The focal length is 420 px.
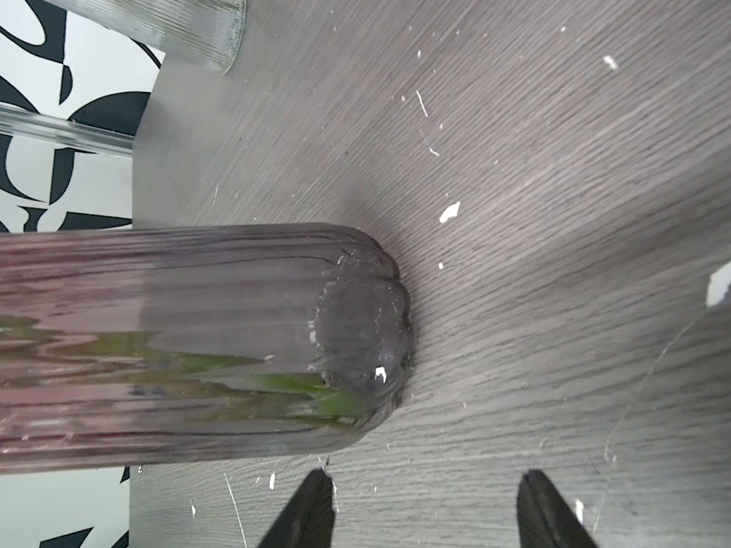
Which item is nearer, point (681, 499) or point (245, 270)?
point (681, 499)

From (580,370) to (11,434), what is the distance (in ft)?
0.60

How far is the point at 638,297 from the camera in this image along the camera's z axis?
113mm

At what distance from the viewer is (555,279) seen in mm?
135

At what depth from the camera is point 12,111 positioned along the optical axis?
32.79 inches

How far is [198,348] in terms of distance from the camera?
16.7cm

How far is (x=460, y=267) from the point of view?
0.565ft

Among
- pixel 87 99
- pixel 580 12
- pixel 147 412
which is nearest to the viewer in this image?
pixel 580 12

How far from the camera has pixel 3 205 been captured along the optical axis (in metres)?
0.81

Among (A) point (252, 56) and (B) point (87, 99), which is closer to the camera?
(A) point (252, 56)

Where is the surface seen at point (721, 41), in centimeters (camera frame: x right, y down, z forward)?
(9.4, -5.8, 9.4)

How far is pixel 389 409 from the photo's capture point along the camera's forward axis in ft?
0.65

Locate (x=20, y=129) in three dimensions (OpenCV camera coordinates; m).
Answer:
(-0.597, -0.244, 0.841)

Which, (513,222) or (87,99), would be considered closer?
(513,222)

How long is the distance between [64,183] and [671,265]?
39.22 inches

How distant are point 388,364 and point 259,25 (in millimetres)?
312

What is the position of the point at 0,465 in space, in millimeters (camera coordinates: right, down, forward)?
(-114, 57, 159)

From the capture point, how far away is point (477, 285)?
0.538ft

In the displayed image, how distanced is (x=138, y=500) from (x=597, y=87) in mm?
786

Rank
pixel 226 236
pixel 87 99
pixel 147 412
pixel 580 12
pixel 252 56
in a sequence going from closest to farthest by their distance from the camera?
pixel 580 12
pixel 147 412
pixel 226 236
pixel 252 56
pixel 87 99

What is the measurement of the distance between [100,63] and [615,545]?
2.978 feet

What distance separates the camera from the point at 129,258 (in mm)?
171

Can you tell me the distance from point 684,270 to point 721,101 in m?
0.04
